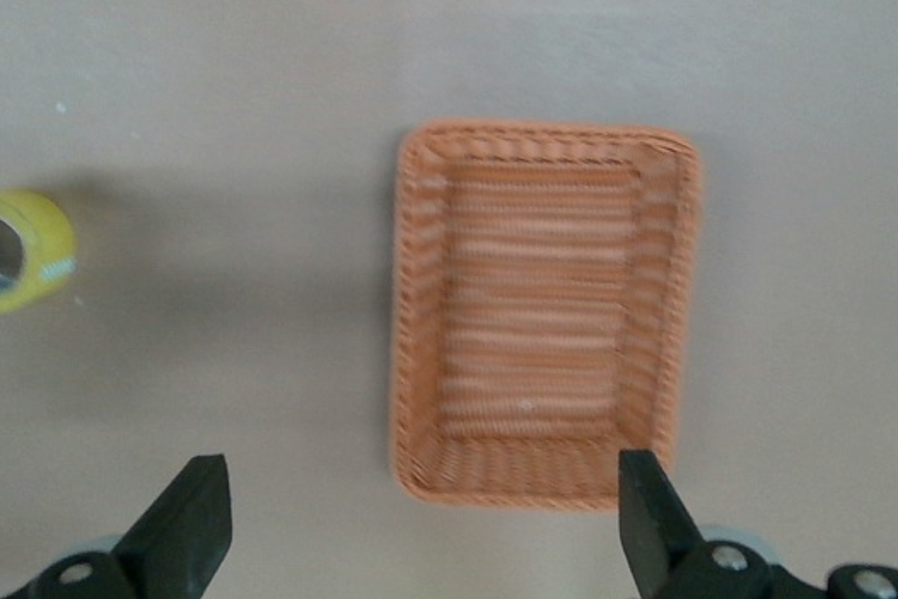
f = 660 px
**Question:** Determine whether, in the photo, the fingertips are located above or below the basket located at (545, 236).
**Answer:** Below

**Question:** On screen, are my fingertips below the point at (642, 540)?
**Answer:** Nope

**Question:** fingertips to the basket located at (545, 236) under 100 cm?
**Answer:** Yep

